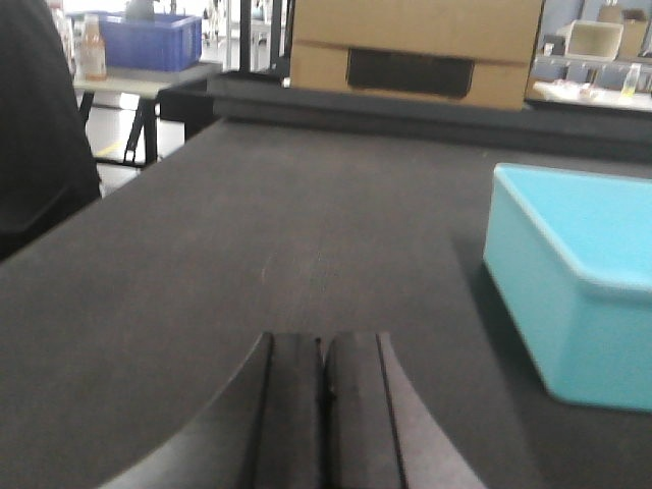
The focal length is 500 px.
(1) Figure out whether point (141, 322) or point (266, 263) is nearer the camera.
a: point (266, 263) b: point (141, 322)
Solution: b: point (141, 322)
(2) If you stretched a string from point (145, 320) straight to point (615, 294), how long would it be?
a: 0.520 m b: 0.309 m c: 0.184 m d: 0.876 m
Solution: b: 0.309 m
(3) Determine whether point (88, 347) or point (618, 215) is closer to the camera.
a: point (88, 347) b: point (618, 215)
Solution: a: point (88, 347)
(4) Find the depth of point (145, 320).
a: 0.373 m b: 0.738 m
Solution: a: 0.373 m
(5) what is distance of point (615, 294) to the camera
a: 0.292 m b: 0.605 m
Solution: a: 0.292 m
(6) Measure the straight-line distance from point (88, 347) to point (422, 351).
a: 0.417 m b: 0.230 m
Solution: b: 0.230 m
